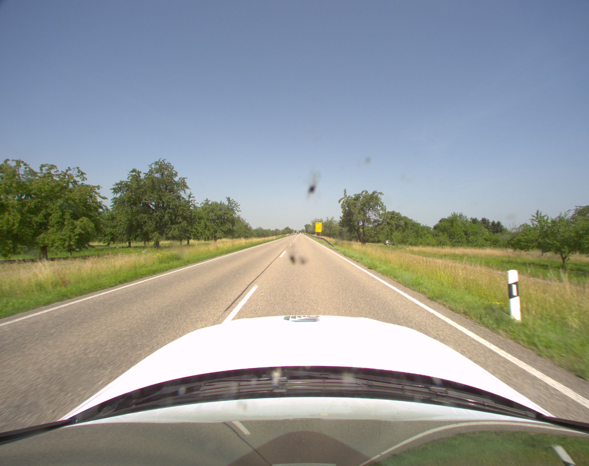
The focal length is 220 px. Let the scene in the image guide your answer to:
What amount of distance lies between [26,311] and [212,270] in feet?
16.4

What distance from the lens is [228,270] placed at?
9010 mm

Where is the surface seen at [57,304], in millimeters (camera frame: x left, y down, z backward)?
(5235, 1563, -4780)

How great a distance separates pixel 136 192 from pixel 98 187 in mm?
8164

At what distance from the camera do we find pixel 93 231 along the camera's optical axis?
16747mm

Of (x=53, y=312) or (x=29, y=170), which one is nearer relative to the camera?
(x=53, y=312)

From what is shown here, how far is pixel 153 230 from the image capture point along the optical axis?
90.1ft

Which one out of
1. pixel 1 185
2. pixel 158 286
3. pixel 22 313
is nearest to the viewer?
pixel 22 313

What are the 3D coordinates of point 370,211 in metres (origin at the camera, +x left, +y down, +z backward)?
(-9.68, -2.73, -29.57)

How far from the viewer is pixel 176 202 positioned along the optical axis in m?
28.7

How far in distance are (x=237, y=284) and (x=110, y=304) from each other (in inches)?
114

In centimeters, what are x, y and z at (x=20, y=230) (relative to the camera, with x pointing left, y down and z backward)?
(1811, -7, -1432)

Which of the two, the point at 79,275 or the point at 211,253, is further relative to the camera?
the point at 211,253

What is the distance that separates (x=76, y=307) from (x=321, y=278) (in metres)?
6.01

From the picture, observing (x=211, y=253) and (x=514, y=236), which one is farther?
(x=514, y=236)

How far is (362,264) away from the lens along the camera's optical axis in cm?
1014

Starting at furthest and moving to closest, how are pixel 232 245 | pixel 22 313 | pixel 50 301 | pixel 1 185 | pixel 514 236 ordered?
pixel 514 236
pixel 232 245
pixel 1 185
pixel 50 301
pixel 22 313

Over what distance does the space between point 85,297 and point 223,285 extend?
3105 mm

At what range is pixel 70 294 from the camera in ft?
17.6

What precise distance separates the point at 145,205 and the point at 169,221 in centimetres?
325

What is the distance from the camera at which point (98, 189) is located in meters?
18.5

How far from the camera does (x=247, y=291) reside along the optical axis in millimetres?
5674

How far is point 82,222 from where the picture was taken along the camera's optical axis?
16.4 meters
